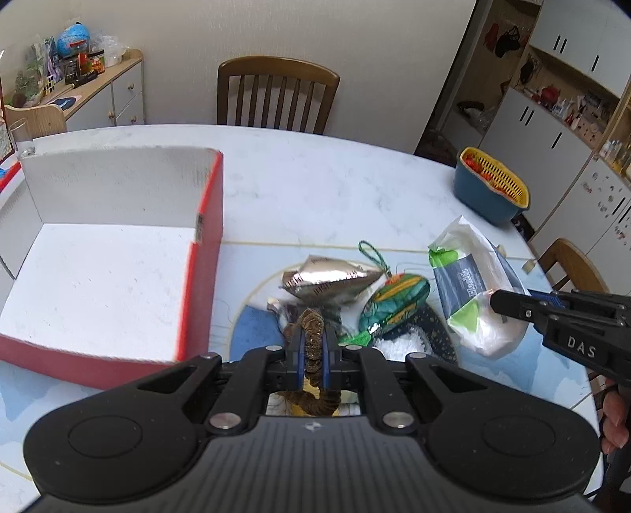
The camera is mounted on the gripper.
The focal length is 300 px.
Query: Work out how far the open red box is from the camera's viewpoint. Measure in metres. Leave out the unit.
Result: 0.264
Query: Can I get the width of the silver foil packet, in metres? Leave out the unit.
Result: 0.044
Query: What is the longest measurement of the silver foil packet, in metres? Leave out the unit.
Result: 0.079
Query: Could you check which is nearer to the camera, the pack or the green patterned pouch?
Result: pack
